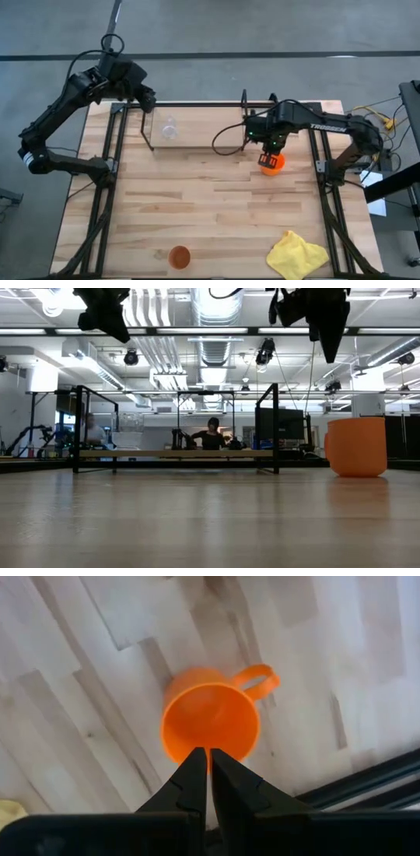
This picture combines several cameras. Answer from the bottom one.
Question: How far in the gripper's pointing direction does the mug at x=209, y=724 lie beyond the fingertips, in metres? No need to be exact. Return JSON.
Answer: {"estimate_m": 0.18}

